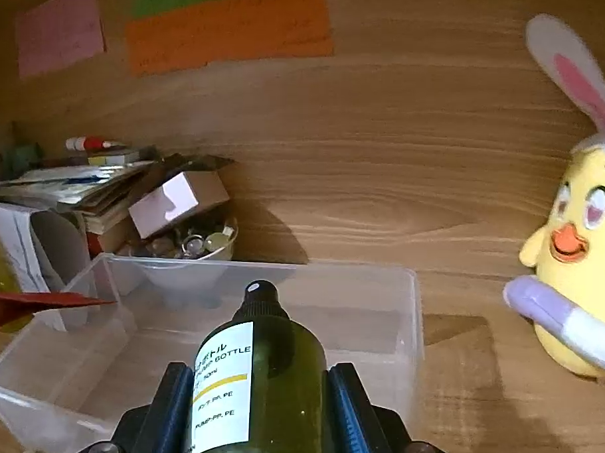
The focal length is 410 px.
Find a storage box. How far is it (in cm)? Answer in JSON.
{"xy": [192, 192], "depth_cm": 35.1}
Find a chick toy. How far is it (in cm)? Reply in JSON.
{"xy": [580, 287], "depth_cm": 20.2}
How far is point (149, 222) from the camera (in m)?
0.373
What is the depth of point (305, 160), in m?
0.372
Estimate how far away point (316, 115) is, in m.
0.346
